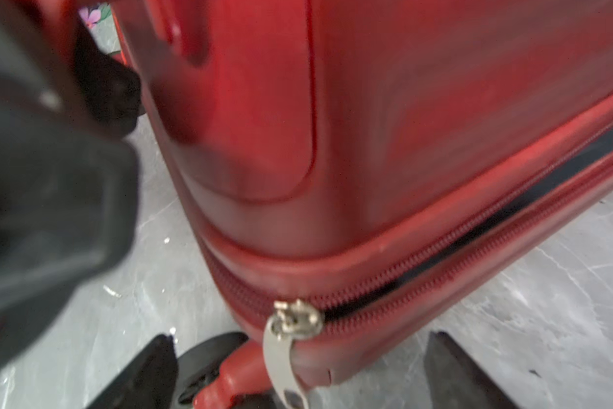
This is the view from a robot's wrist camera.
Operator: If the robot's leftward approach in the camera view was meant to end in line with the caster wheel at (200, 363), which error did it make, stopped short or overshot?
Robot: stopped short
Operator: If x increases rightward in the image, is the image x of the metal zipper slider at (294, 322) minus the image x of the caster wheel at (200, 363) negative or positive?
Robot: positive
